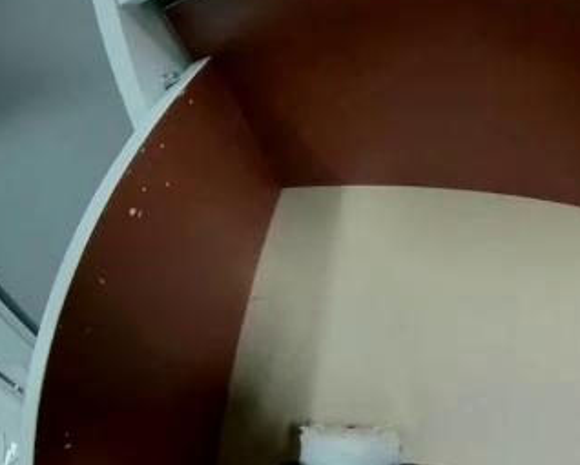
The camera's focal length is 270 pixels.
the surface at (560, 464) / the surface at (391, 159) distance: 0.183 meters
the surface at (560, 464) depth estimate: 0.056 meters
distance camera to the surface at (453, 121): 0.124 meters
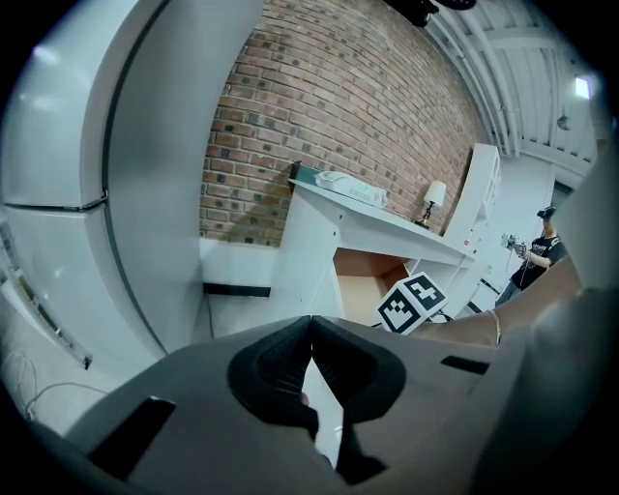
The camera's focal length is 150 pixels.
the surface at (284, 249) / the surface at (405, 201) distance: 1.025 meters
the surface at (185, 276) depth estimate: 0.503 meters
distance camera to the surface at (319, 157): 0.698 meters
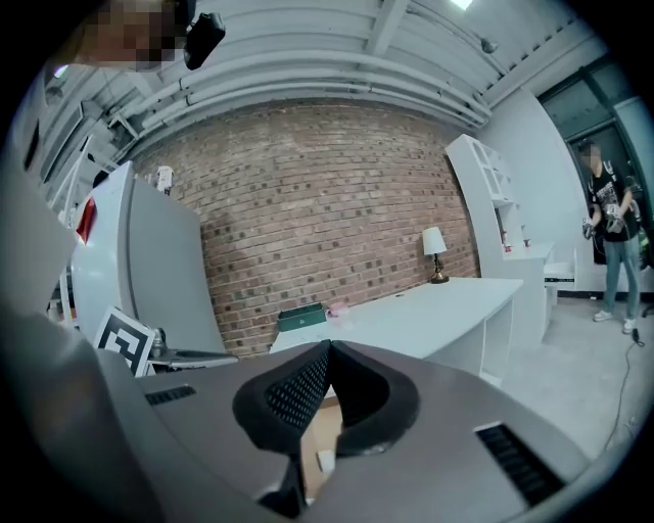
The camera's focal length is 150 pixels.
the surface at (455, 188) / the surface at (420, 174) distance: 0.490 meters
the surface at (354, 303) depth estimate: 0.995 meters
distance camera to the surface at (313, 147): 1.009 meters
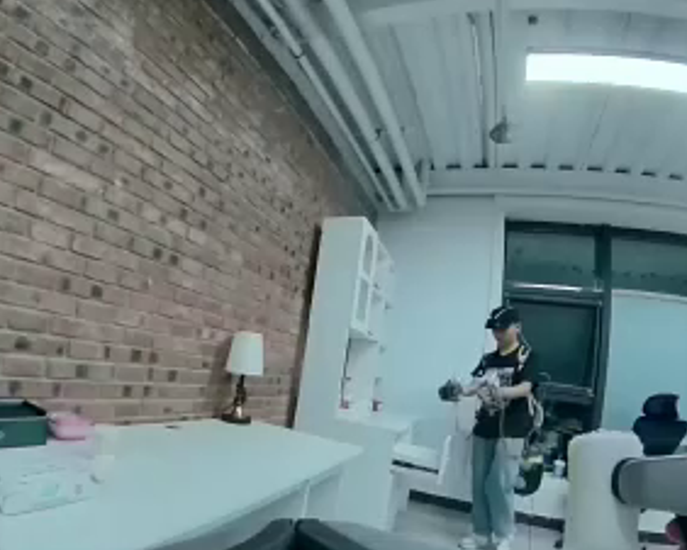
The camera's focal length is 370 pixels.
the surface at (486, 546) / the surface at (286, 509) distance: 2.043 meters
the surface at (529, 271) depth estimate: 3.687 meters
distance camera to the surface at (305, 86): 2.236 meters
